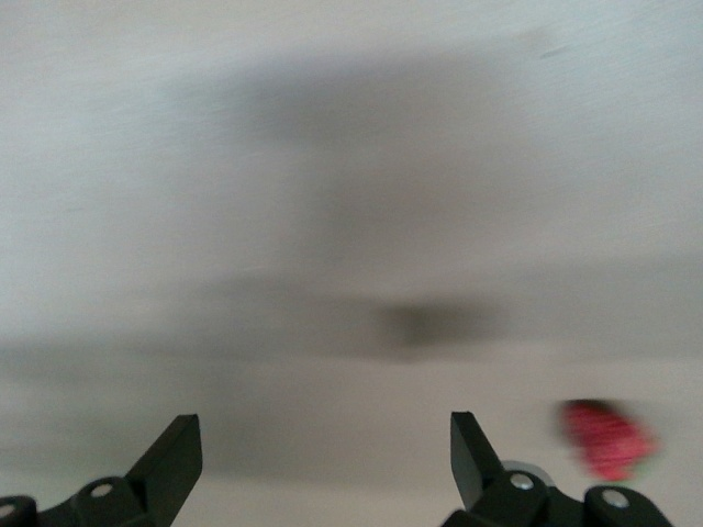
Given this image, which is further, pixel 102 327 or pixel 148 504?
pixel 102 327

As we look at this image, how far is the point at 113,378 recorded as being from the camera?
11.30 inches

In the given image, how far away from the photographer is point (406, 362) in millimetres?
225

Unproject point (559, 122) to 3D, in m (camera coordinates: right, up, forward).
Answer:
(0.079, 0.055, 0.162)

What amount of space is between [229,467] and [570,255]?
0.853ft

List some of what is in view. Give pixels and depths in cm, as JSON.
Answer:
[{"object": "blurred red strawberry", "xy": [606, 439], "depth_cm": 19.4}]

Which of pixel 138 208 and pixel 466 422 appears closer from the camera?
pixel 466 422

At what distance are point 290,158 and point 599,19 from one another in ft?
0.422

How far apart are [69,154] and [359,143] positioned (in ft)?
0.512

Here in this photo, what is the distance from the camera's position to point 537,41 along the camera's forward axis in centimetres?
15.3

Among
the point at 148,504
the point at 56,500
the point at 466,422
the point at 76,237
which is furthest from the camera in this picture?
the point at 56,500

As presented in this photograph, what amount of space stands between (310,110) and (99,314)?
19.0cm

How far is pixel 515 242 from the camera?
0.185 m

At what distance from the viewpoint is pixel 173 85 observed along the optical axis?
0.192m

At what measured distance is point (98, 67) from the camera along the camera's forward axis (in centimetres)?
19.7

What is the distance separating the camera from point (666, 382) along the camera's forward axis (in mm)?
196

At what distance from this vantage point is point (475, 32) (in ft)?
0.512

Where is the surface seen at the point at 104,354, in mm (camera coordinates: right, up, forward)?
(-165, -59, 279)
